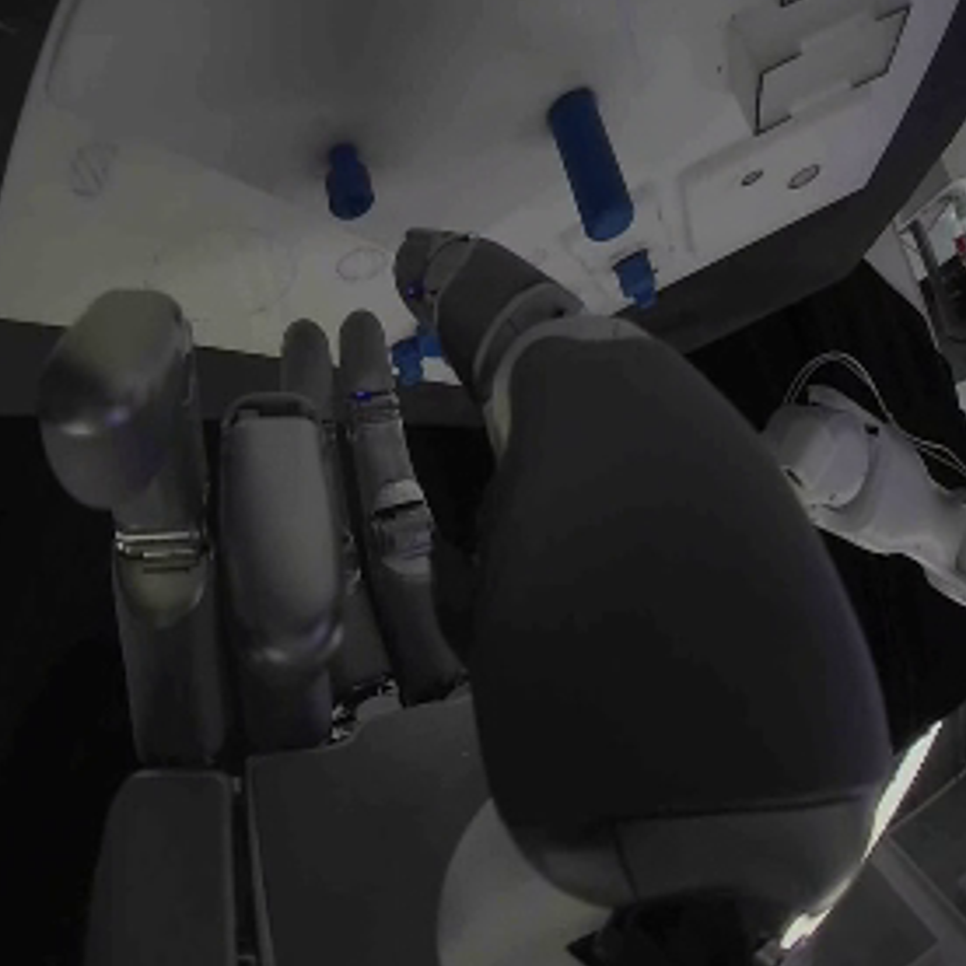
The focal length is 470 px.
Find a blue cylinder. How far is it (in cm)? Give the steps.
Location: (586, 155)
Opposite edges: (567, 96), (615, 235)
Size in the image = √((615 − 567)² + (235 − 96)²) = 147 px
True size ≈ 3.8 cm
Depth = focal length × true size / size in the image = 470 × 3.8 / 147 = 12.1 cm
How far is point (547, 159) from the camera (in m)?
0.159
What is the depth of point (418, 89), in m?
0.112
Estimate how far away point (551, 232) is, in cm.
23.1
